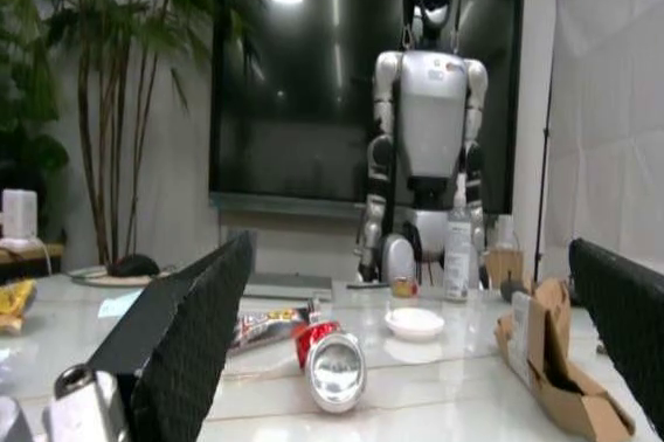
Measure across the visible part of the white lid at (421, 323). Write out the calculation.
Real span ≈ 8.7 cm
Edge pixels: (386, 323), (443, 323)
Span in pixels = 443 - 386 = 57 px
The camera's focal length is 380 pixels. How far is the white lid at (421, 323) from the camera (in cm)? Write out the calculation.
Distance from the camera = focal length × real span / span in pixels = 380 × 8.7 / 57 = 58.0 cm
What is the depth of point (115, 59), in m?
2.190
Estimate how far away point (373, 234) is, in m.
1.157
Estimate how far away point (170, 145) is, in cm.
251.8
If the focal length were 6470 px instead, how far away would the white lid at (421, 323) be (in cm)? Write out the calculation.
Distance from the camera = focal length × real span / span in pixels = 6470 × 8.7 / 57 = 987.5 cm
